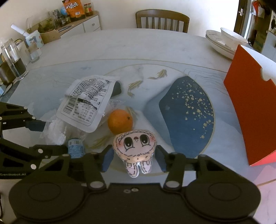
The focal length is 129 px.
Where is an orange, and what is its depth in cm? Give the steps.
Pixel: (120, 121)
Edges: (107, 123), (133, 118)
Span in pixels = √((133 - 107)² + (123 - 118)²) = 26 px
Actual span ≈ 3.5 cm
Distance from the camera = focal length · actual span / span in pixels = 129 · 3.5 / 26 = 17.4 cm
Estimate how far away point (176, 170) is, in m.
0.072
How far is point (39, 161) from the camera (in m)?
0.117
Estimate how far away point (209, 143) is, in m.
0.169
